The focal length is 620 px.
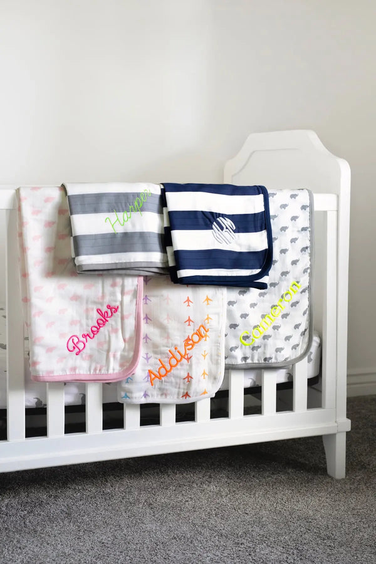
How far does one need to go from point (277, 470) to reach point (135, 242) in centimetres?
71

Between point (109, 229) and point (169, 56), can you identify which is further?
point (169, 56)

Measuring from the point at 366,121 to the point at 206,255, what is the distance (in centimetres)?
120

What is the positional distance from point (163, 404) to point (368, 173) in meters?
1.26

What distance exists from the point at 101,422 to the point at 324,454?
2.21 feet

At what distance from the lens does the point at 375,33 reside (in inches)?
85.7

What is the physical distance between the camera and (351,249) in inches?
87.7

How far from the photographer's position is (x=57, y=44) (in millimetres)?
1916

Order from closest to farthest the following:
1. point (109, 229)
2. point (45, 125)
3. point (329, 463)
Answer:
point (109, 229) → point (329, 463) → point (45, 125)

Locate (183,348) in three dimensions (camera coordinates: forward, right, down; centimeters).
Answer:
(132, -1, 14)

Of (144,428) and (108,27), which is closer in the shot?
(144,428)

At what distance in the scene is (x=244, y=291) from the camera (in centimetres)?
138

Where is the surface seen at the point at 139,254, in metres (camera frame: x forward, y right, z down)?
(1.24, -0.10, -0.05)

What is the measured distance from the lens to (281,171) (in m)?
1.79

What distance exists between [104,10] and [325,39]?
0.76 metres

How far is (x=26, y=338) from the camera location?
1411 millimetres

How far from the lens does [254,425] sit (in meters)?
1.45

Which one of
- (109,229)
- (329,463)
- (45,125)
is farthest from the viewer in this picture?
(45,125)

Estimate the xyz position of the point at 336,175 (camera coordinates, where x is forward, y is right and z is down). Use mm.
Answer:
(1497, 358, -256)

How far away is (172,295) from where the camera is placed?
1.31m

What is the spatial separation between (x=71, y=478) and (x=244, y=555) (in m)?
0.52

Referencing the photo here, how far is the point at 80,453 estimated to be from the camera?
1.31 metres

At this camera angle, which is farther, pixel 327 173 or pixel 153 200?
pixel 327 173
